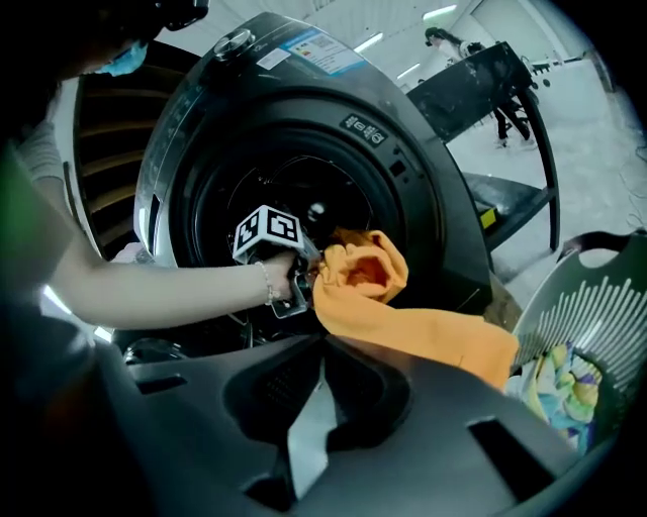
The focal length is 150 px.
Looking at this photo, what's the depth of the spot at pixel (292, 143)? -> It's 16.8 centimetres away.
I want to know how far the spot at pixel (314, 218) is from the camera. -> The camera is 66.5 centimetres from the spot at pixel (314, 218).
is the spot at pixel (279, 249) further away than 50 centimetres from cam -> No.
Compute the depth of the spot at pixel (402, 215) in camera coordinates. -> It's 20.2 centimetres away.
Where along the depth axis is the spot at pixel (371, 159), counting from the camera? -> Close to 17.1 centimetres.
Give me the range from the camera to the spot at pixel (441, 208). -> I'd say 18.4 centimetres.
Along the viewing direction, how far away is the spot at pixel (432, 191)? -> Looks like 17.8 centimetres.
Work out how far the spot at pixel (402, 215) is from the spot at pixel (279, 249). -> About 18.9 centimetres, straight-line.
